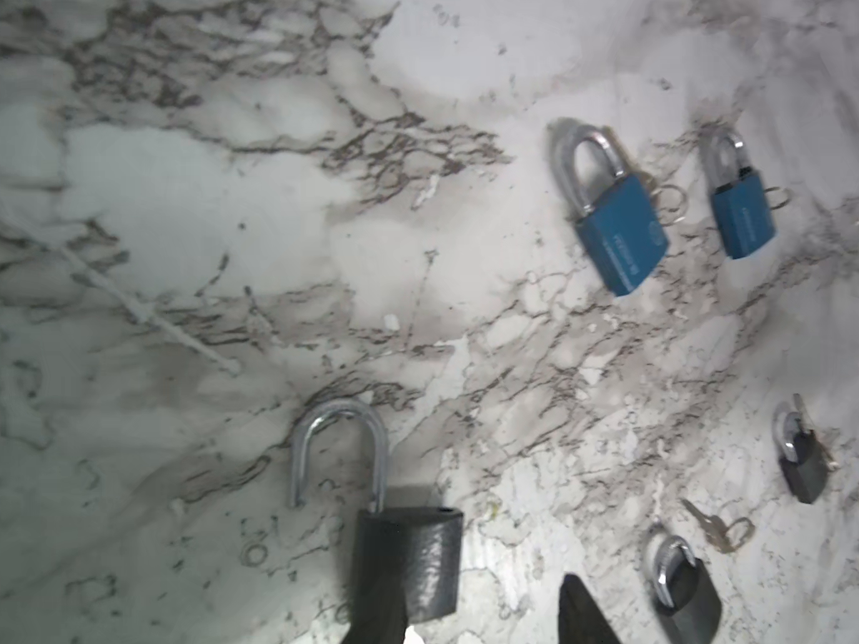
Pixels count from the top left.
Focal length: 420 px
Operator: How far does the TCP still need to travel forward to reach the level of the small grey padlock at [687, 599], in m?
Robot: about 0.060 m
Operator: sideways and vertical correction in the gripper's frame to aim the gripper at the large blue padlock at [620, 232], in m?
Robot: 0.059 m right, 0.055 m up
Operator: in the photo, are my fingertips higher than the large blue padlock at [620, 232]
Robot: no
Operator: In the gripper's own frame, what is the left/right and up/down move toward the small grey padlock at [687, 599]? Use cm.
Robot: 9.4 cm right, 8.4 cm down
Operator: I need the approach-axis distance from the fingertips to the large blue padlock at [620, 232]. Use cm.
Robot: about 10.9 cm
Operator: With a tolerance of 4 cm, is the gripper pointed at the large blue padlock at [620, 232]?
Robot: no
